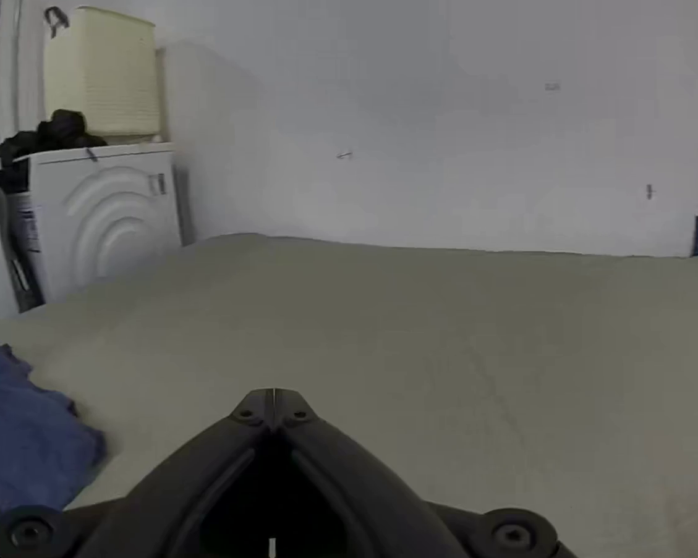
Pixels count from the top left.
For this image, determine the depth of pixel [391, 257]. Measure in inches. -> 35.9 inches
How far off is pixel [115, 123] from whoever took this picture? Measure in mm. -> 887 millimeters
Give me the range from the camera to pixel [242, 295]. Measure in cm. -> 65.8 centimeters
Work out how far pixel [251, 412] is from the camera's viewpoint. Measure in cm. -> 9.4 centimeters
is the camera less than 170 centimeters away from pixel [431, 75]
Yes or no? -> Yes
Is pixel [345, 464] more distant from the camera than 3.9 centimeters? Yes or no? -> Yes
